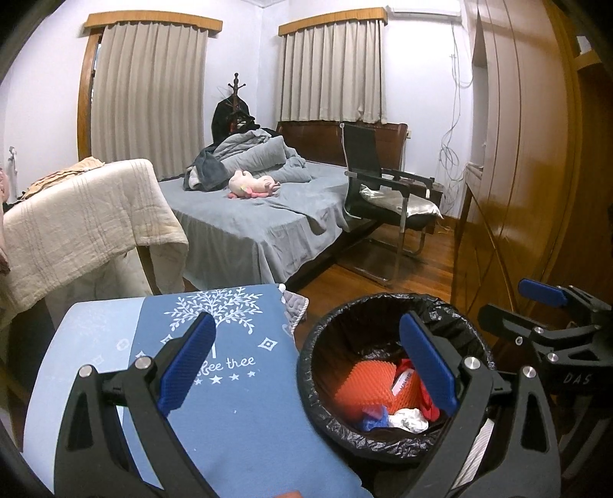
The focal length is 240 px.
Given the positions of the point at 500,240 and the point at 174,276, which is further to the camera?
the point at 174,276

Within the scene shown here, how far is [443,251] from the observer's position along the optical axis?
184.1 centimetres

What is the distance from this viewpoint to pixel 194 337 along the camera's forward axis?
89 millimetres

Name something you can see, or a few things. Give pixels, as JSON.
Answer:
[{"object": "white tree", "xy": [214, 311]}]

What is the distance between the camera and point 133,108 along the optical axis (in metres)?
1.637

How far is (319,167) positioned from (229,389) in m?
2.398

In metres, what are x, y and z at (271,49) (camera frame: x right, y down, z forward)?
(-0.547, -3.041, 2.552)

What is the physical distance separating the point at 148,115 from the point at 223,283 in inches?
87.74

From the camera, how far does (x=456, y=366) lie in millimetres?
66

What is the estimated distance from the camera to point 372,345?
1.607 ft

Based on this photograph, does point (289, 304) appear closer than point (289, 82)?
Yes

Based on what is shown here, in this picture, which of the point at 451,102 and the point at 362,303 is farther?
the point at 451,102

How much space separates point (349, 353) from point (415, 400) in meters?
0.174

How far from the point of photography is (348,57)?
6.740 ft

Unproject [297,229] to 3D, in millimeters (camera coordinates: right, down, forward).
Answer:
(-52, -104, 1121)

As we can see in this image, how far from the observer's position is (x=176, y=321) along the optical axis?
15.85 inches

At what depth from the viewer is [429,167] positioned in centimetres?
222.9

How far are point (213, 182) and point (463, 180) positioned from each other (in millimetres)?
2421
